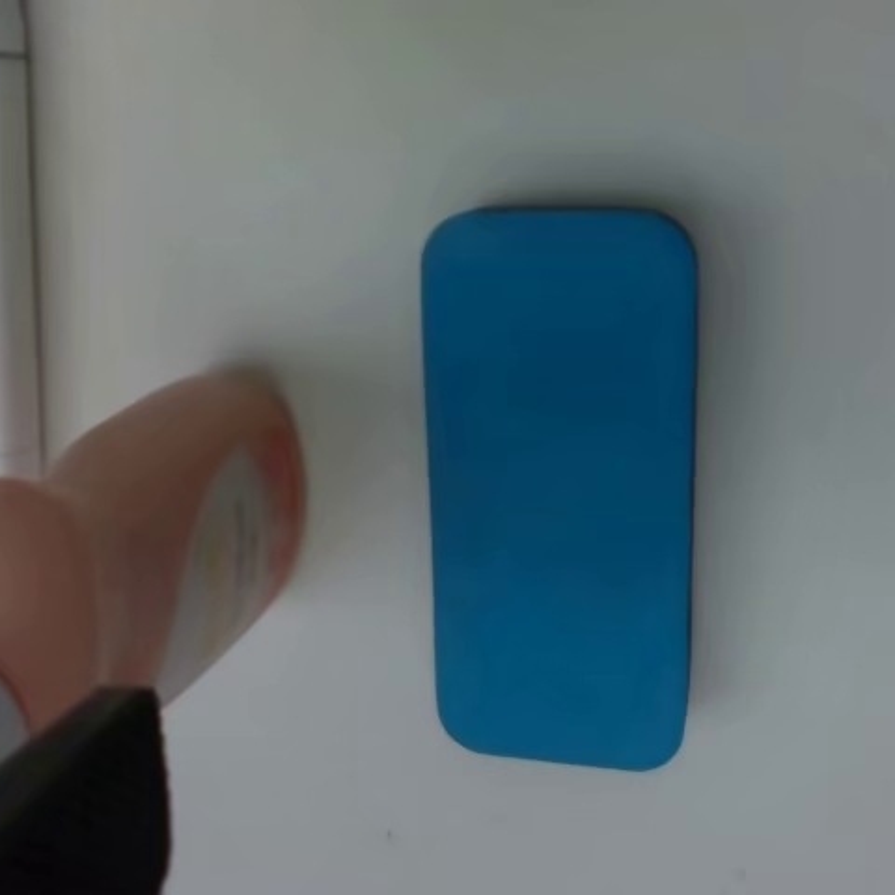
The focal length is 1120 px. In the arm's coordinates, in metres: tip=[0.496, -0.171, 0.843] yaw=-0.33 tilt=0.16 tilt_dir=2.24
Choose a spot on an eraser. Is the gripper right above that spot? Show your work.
Eraser: at (560, 480)
Going straight down, the gripper lands at: (598, 467)
Offset right in the image ≈ -0.008 m
Offset up in the image ≈ -0.003 m
Image right, in the arm's axes = (cos(yaw), sin(yaw)) = (cos(-0.33), sin(-0.33)) = (0.946, -0.324)
Image up, in the arm's axes = (-sin(yaw), cos(yaw)) = (0.324, 0.946)
Move = offset right × image right + offset up × image up = -0.008 × (0.946, -0.324) + (-0.003) × (0.324, 0.946) = (-0.009, 0.000) m
New position = tip + move = (0.496, -0.171) + (-0.009, 0.000) = (0.487, -0.171) m
Distance to move = √((-0.009)² + 0.000²) = 0.009 m
Lined up (within 0.02 m)? 0.009 < 0.02, so yes
